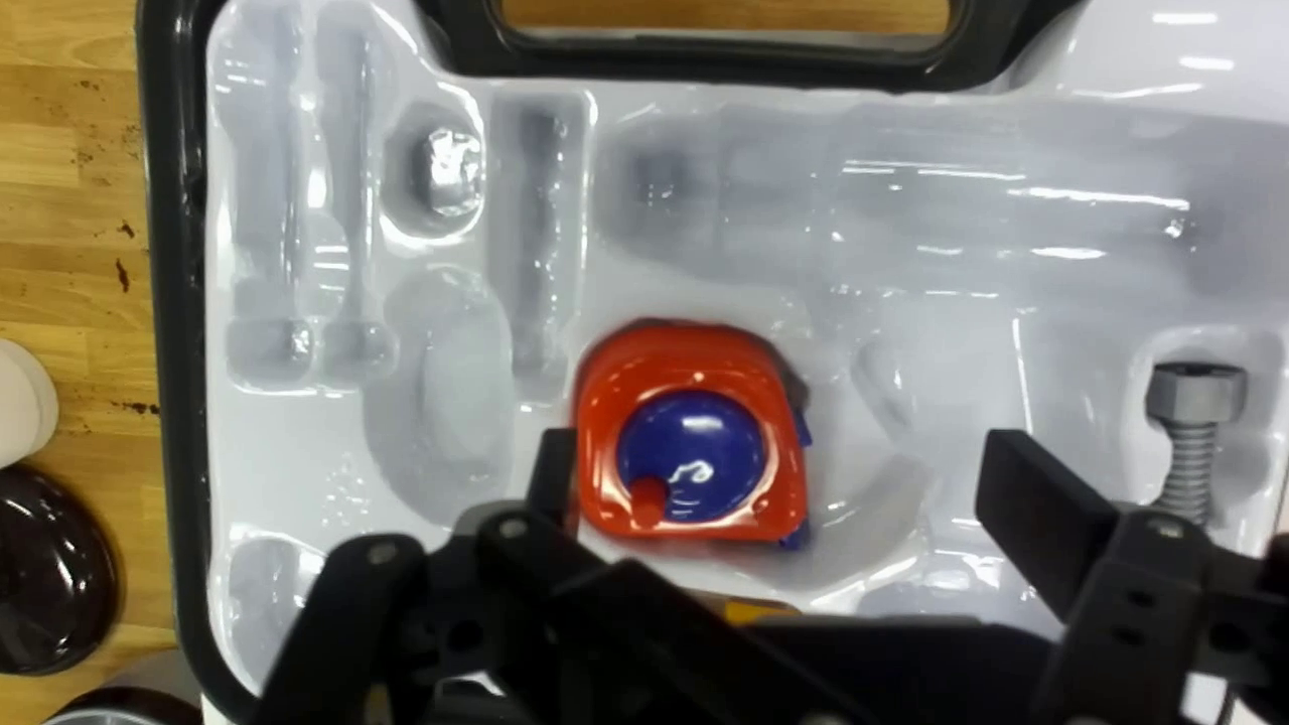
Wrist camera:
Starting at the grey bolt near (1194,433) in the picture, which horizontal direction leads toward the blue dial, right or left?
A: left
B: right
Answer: A
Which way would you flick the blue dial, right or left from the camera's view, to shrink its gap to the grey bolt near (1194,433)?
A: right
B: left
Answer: A
